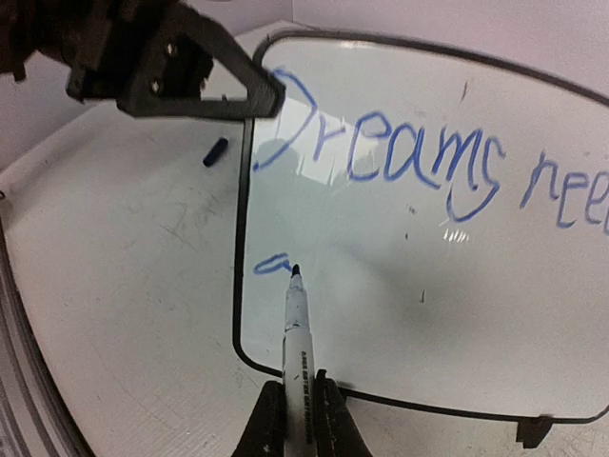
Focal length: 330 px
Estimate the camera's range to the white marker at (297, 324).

11.0 cm

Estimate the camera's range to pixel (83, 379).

22.1 cm

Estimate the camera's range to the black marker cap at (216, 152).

37.5 cm

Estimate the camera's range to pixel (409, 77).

13.5 cm

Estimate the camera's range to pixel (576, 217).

12.6 cm

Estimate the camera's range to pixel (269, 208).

17.5 cm

